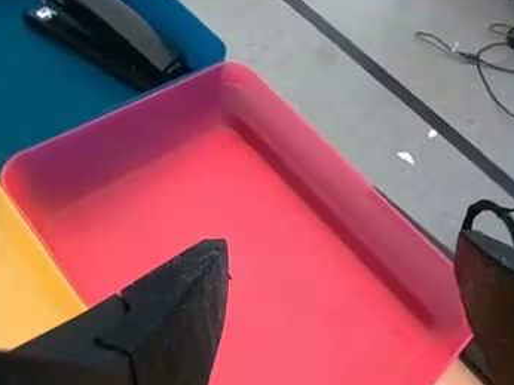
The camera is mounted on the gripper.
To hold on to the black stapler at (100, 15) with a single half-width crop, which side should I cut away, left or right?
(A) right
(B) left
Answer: A
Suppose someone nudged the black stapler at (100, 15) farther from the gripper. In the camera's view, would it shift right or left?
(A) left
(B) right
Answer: A
